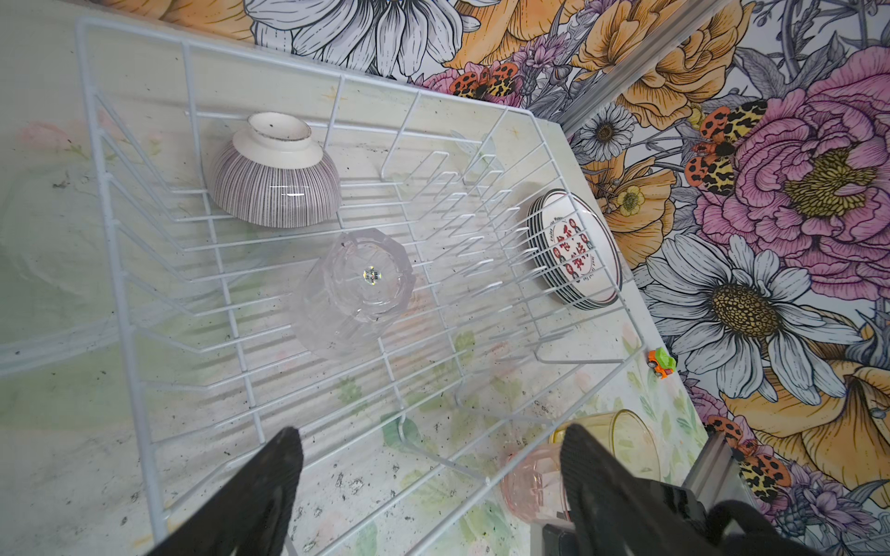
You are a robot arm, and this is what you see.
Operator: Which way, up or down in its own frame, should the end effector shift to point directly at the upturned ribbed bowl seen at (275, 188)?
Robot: up
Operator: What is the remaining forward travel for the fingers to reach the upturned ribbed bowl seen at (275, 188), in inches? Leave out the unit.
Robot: 7.5
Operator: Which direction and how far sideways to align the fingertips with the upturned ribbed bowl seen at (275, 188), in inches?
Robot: left: 4.9
